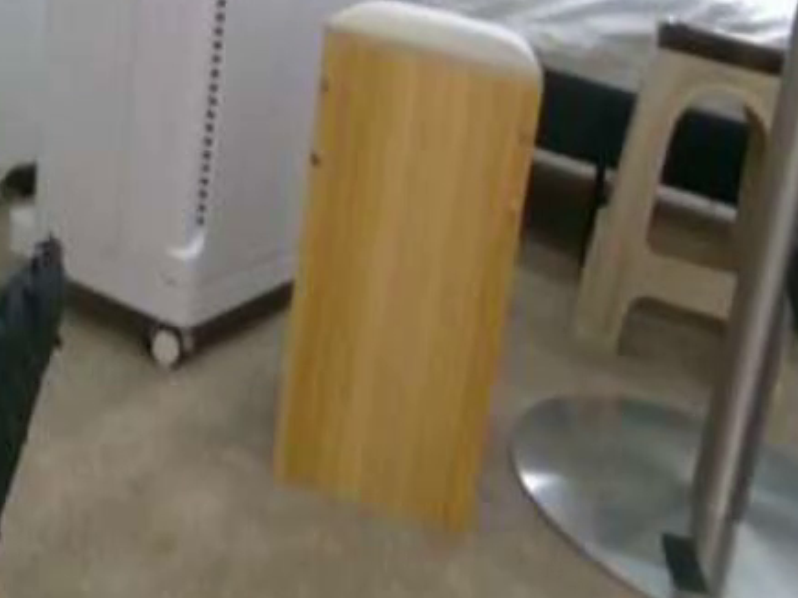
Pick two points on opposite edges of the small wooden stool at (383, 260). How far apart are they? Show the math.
Physical span ≈ 23.4 cm
Edges: (301, 248), (512, 279)
Span in pixels = √((512 − 301)² + (279 − 248)²) = 213 px
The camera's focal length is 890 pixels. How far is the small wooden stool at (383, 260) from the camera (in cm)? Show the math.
Depth = focal length × physical span / span in pixels = 890 × 23.4 / 213 = 97.8 cm
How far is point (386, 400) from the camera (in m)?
1.008
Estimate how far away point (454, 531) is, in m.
1.018
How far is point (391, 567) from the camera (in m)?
0.936
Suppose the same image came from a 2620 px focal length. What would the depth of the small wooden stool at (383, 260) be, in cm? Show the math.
Depth = focal length × physical span / span in pixels = 2620 × 23.4 / 213 = 287.8 cm
